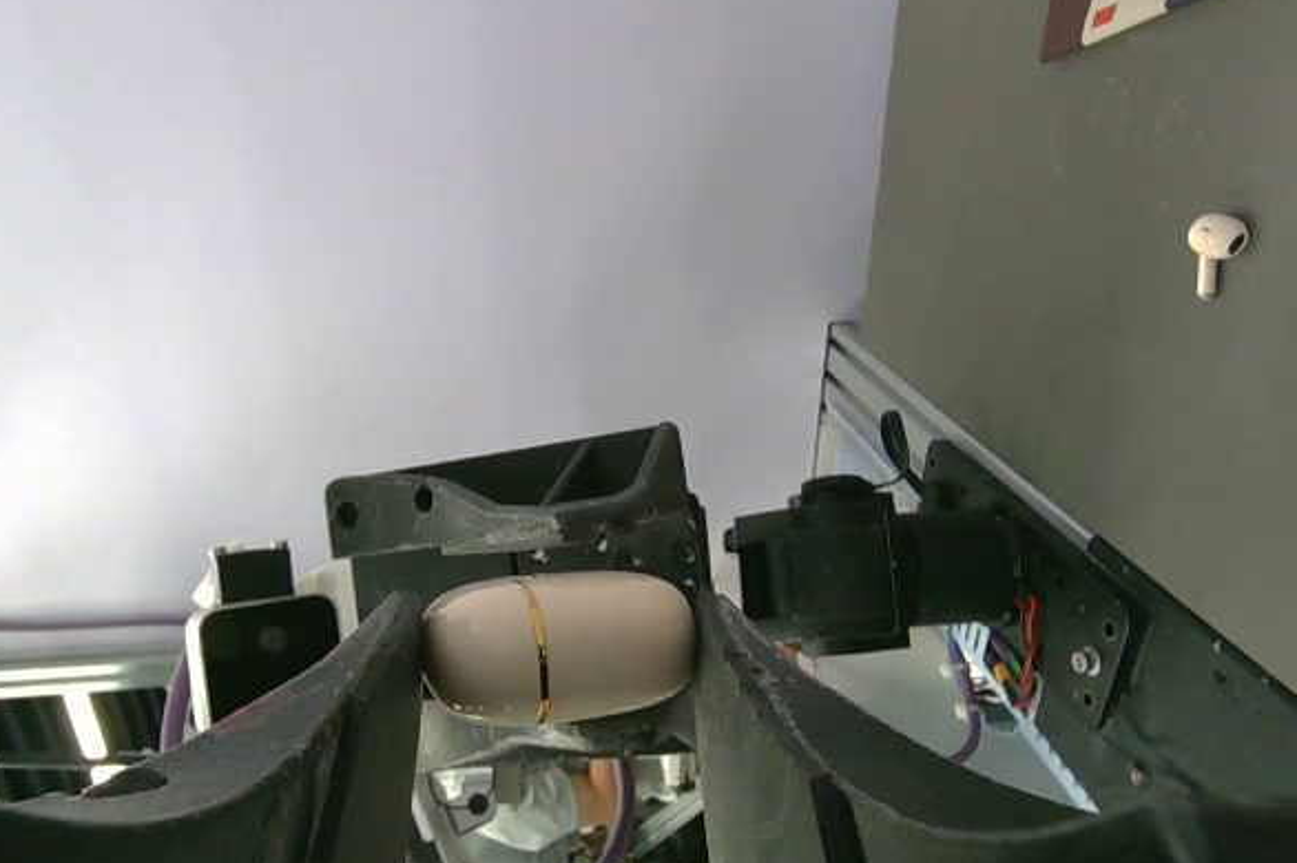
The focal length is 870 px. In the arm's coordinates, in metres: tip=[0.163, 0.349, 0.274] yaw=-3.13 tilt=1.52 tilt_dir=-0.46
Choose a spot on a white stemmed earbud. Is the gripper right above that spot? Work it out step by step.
White stemmed earbud: pixel (1216, 235)
Where the gripper would land: right of the image
Error right in the image ≈ -0.181 m
Error up in the image ≈ 0.043 m
Image right, in the arm's axes = (cos(yaw), sin(yaw)) = (cos(-3.13), sin(-3.13)) = (-1.000, -0.012)
Image up, in the arm's axes = (-sin(yaw), cos(yaw)) = (0.012, -1.000)
Move = error right × image right + error up × image up = -0.181 × (-1.000, -0.012) + 0.043 × (0.012, -1.000) = (0.182, -0.041) m
Goal = tip + move = (0.163, 0.349) + (0.182, -0.041) = (0.345, 0.308) m
Distance to move = √(0.182² + (-0.041)²) = 0.187 m
Lined up (within 0.02 m)? 0.187 ≥ 0.02, so no
